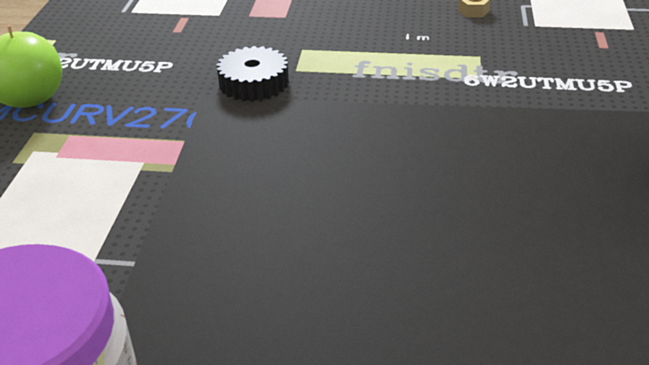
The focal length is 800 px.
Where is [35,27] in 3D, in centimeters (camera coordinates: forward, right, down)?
(76.6, -27.6, -14.8)

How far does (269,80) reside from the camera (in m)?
0.642

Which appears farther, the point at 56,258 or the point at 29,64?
the point at 29,64

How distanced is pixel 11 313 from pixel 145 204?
0.281m

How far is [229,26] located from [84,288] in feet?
1.683

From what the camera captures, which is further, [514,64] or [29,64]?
[514,64]

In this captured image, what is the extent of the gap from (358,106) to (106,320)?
0.395 m

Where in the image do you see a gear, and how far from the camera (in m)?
(253, 74), 0.647 m

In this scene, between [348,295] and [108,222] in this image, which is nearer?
[348,295]

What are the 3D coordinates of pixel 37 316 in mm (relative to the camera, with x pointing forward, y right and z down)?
(269, -96, 45)

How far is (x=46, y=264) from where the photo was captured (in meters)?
0.288

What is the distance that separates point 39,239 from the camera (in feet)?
1.717

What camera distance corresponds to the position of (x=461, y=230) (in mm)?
519

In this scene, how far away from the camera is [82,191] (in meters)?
0.562

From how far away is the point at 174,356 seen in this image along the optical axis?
17.43 inches

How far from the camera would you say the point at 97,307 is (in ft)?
0.890

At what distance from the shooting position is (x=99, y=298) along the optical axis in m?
0.275

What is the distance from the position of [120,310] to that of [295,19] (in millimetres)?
512
